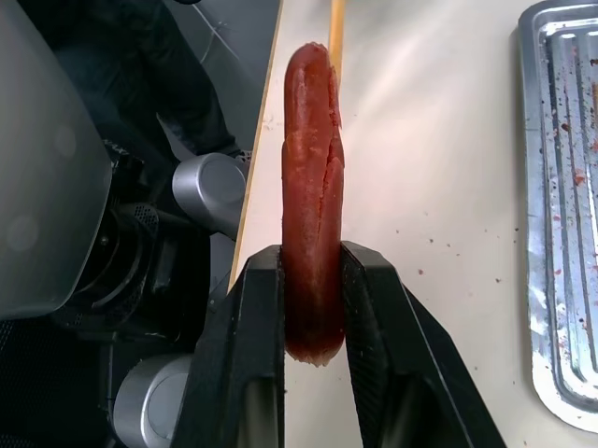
Query: Please determine whether the surface at <514, 297> is closer to the camera than the surface at <363, 384>. True or false?
Result: false
Query: between the surface at <479, 340> and the surface at <147, 248> which is further from camera
Answer in a sentence.
Result: Of the surface at <479, 340> and the surface at <147, 248>, the one with the larger depth is the surface at <147, 248>.
Query: From this vantage point, how far off is the surface at <124, 353>? Answer in a sentence.
Result: The surface at <124, 353> has a depth from the camera of 35 centimeters.
Query: The surface at <595, 280> or the surface at <575, 111>, which one's closer? Answer in a sentence.
Result: Between the surface at <575, 111> and the surface at <595, 280>, the one closer to the camera is the surface at <595, 280>.
Query: Distance between the surface at <514, 297> and the surface at <363, 384> please
Answer in a sentence.
Result: The direct distance between the surface at <514, 297> and the surface at <363, 384> works out to 13 centimeters.
Query: In the actual world, the surface at <595, 280> is how far from the surface at <147, 248>? Answer in a sentence.
Result: A straight line from the surface at <595, 280> to the surface at <147, 248> would be 33 centimeters long.
